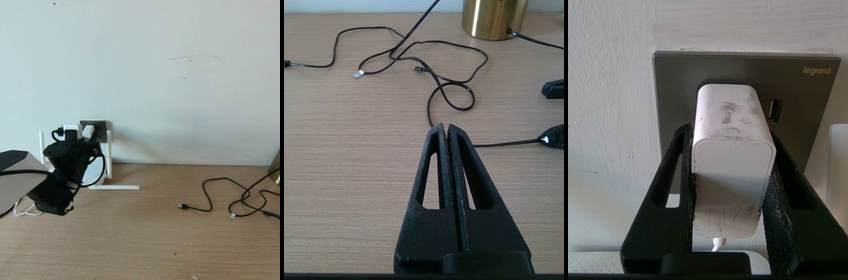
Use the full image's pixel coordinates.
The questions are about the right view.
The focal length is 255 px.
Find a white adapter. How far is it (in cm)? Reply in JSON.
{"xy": [731, 156], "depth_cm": 9.4}
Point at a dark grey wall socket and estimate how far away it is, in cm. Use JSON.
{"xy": [803, 97], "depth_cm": 13.1}
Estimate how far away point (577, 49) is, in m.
0.126
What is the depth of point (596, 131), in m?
0.152
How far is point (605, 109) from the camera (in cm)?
14.3
